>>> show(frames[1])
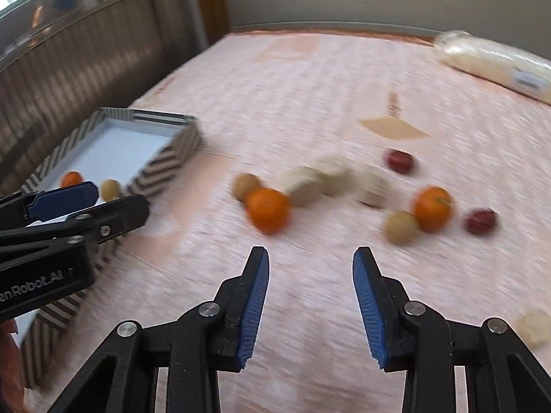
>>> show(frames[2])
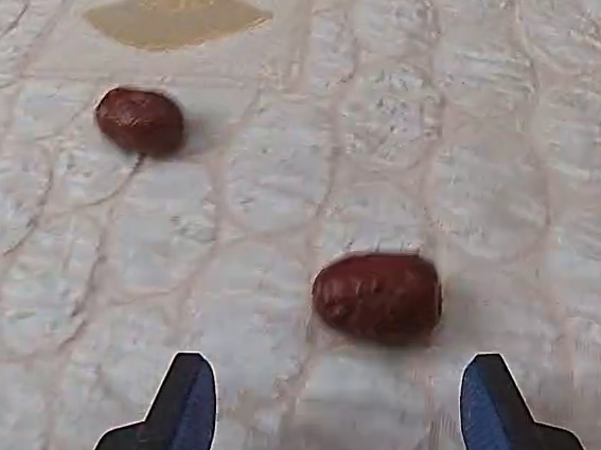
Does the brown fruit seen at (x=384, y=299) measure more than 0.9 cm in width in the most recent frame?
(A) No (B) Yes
B
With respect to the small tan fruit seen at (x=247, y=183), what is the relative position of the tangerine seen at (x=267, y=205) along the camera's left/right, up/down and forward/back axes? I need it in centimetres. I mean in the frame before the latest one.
Right: 1.9 cm, down: 1.6 cm and back: 2.2 cm.
